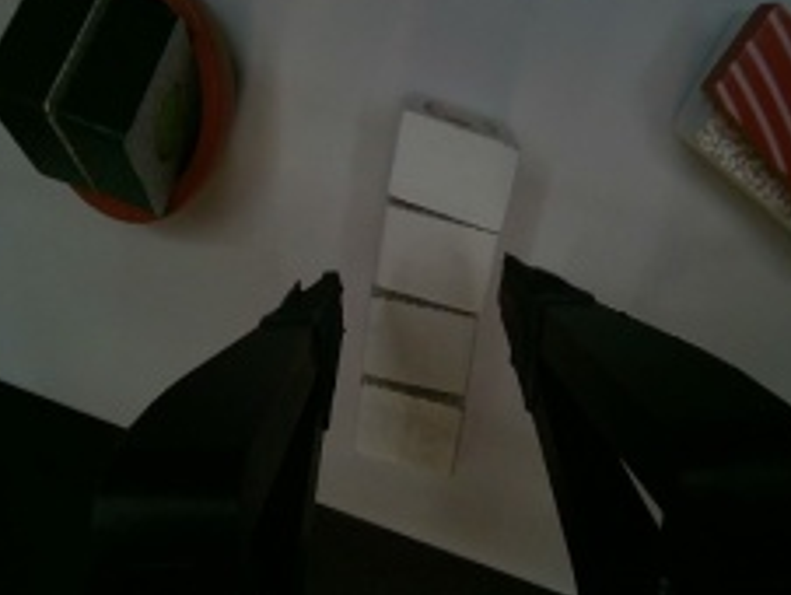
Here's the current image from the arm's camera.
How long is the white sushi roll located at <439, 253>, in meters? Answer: It's 0.035 m long.
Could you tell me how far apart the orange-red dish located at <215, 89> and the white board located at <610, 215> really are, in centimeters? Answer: About 14.4 cm, straight-line.
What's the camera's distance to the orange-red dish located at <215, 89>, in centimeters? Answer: It's 18.4 cm away.
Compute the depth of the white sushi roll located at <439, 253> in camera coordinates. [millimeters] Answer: I'd say 181 mm.
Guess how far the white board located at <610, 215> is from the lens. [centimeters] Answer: I'd estimate 20.3 cm.
